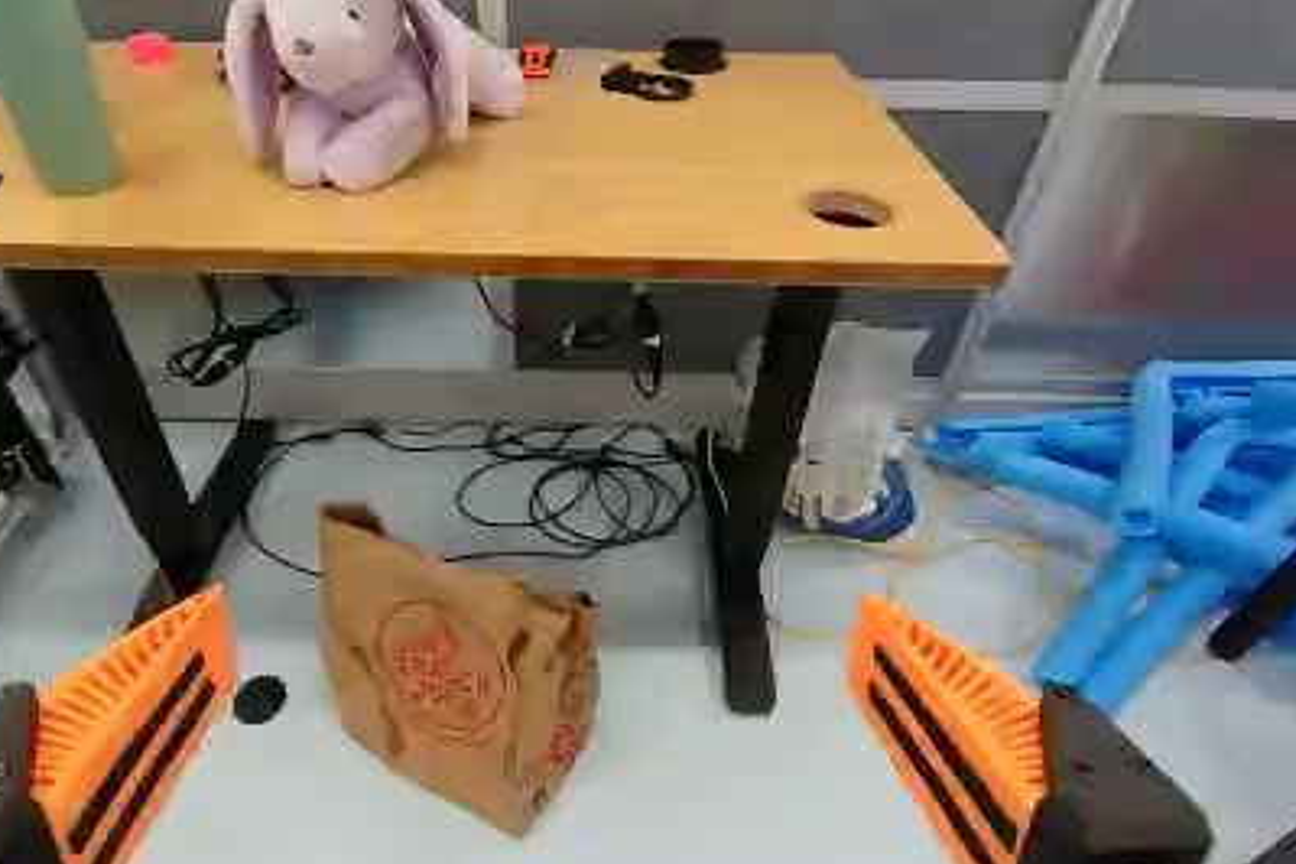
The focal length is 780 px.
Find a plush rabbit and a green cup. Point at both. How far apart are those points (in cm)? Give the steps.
Plush rabbit: pixel (339, 14), depth ≈ 62.0 cm
Green cup: pixel (21, 21), depth ≈ 58.6 cm
Offset in the image plane ≈ 23.6 cm
Depth offset = 62.0 - 58.6 = 3.4 cm
Distance = sqrt(offset in the image plane^2 + depth offset^2) = sqrt(23.6^2 + 3.4^2) = 23.8 cm
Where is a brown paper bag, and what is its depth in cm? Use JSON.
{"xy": [462, 670], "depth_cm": 91.4}
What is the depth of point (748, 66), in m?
1.04
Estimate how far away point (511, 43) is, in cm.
110.3
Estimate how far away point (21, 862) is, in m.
0.11
